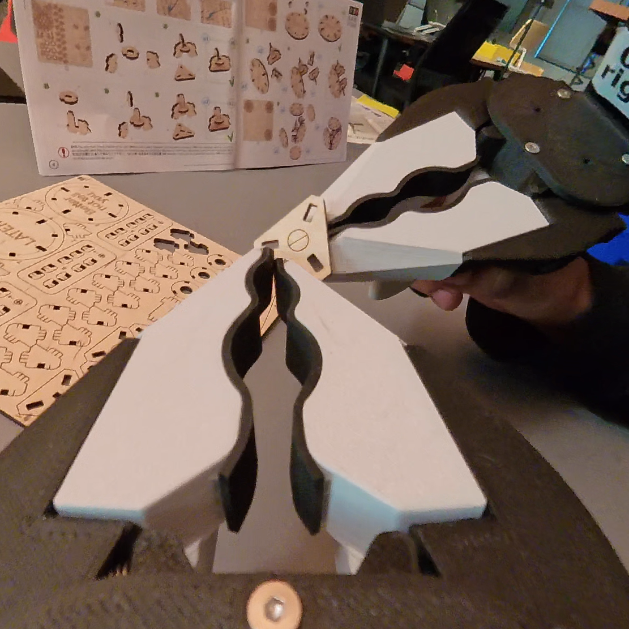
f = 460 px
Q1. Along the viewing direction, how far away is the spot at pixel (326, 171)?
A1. 52.0 centimeters

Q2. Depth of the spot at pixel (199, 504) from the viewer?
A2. 6.7 centimeters

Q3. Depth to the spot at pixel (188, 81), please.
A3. 37.3 centimeters

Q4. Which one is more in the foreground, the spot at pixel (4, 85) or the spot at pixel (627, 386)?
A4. The spot at pixel (627, 386)

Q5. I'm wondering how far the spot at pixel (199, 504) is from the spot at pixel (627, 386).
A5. 31.9 centimeters

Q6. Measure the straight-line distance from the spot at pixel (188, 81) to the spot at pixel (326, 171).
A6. 19.2 centimeters

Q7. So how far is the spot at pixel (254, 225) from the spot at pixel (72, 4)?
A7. 19.7 centimeters

